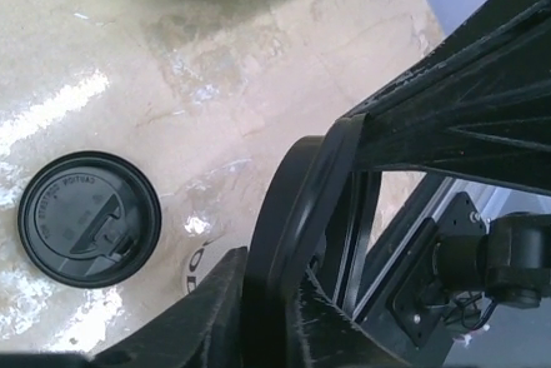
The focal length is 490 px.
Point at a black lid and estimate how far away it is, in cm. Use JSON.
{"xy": [89, 212], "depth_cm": 33.6}
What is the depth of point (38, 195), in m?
0.32
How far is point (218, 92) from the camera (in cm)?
42.1
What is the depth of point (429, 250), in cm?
55.0
